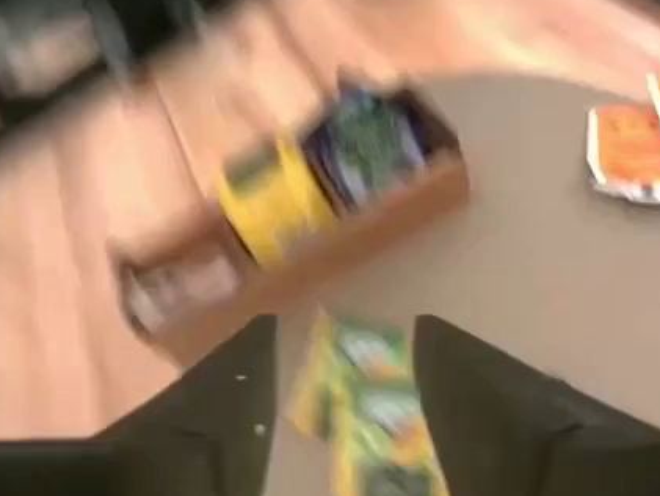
- the yellow-green sachets near 372,412 distance to camera (cm): 30
- the spot at 433,44 distance to camera (cm): 45
- the spot at 370,151 distance to camera (cm): 35
- the spot at 279,24 distance to camera (cm): 54
